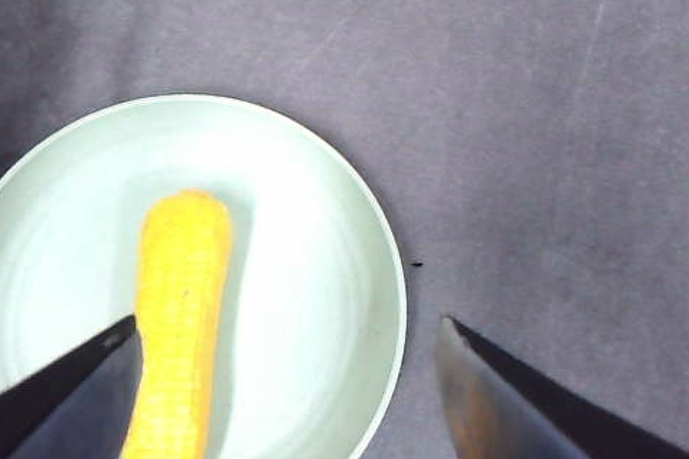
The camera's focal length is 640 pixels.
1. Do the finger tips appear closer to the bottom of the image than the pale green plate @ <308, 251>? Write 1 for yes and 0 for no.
1.
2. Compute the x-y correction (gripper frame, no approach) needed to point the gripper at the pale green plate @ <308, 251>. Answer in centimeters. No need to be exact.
1cm right / 6cm down.
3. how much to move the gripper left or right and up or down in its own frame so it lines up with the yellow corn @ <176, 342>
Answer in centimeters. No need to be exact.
5cm left / 7cm down.
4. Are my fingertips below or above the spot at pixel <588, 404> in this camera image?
Above.
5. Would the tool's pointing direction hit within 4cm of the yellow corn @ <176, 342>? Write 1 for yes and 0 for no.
0
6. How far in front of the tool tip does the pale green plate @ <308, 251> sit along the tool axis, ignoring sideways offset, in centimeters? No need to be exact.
Approx. 16cm.
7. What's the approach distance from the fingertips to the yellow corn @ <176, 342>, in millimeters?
Approx. 107mm.
